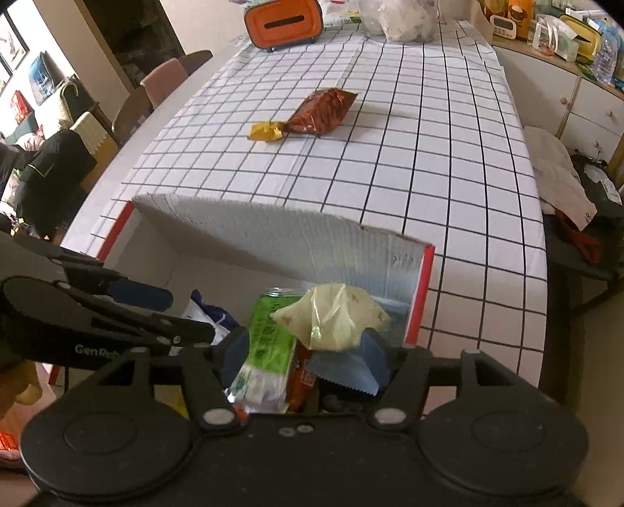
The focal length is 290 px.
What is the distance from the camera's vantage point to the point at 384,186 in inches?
12.77

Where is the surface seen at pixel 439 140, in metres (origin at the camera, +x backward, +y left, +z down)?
(-0.344, -0.183, -0.173)

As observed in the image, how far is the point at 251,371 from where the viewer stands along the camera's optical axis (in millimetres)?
206

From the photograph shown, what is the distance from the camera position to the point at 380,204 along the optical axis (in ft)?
1.03

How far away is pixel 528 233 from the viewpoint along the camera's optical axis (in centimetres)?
25.7

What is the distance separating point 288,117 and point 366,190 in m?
0.21

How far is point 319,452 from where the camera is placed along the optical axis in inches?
1.87

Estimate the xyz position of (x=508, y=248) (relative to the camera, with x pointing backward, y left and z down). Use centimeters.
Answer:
(-25.6, -21.6, -1.9)

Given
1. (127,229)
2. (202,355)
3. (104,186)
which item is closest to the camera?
(202,355)

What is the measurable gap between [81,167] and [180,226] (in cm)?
181.6

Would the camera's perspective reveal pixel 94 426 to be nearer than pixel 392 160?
Yes

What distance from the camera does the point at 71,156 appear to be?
4.157 ft

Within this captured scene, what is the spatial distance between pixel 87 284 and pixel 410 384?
0.20 metres

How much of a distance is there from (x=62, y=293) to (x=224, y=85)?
61.9cm

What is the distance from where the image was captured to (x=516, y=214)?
10.64 inches

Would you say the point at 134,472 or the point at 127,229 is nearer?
the point at 134,472

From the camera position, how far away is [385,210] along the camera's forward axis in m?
0.31
